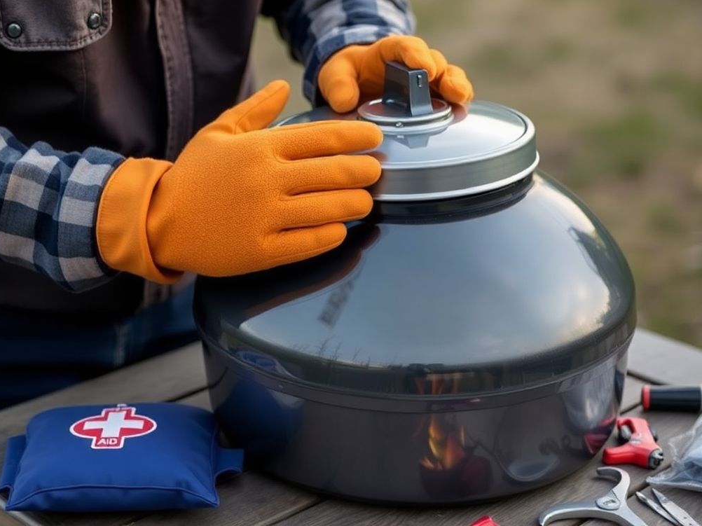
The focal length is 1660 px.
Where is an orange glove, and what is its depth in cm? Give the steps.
Location: (238, 195)
Endpoints: (97, 239), (379, 143)
Apparent size = sqrt((379 - 97)^2 + (239 - 143)^2) = 298 px
Physical size ≈ 25.4 cm
Distance from the camera = focal length * physical size / apparent size = 1660 * 25.4 / 298 = 141.5 cm
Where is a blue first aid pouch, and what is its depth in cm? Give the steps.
Location: (116, 459)
Endpoints: (3, 466), (241, 452)
Apparent size = sqrt((241 - 3)^2 + (466 - 452)^2) = 238 px
Physical size ≈ 20.7 cm
Distance from the camera = focal length * physical size / apparent size = 1660 * 20.7 / 238 = 144.4 cm
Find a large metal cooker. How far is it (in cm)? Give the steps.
Location: (429, 321)
Endpoints: (252, 465), (583, 205)
Apparent size = sqrt((583 - 252)^2 + (465 - 205)^2) = 421 px
Physical size ≈ 35.7 cm
Distance from the camera = focal length * physical size / apparent size = 1660 * 35.7 / 421 = 140.8 cm
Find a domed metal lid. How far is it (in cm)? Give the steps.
Location: (439, 141)
Endpoints: (281, 121), (537, 162)
Apparent size = sqrt((537 - 281)^2 + (162 - 121)^2) = 259 px
Physical size ≈ 22.7 cm
Distance from the camera = focal length * physical size / apparent size = 1660 * 22.7 / 259 = 145.5 cm
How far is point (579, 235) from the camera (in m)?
1.458
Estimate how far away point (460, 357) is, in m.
1.354
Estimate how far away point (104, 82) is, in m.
1.637
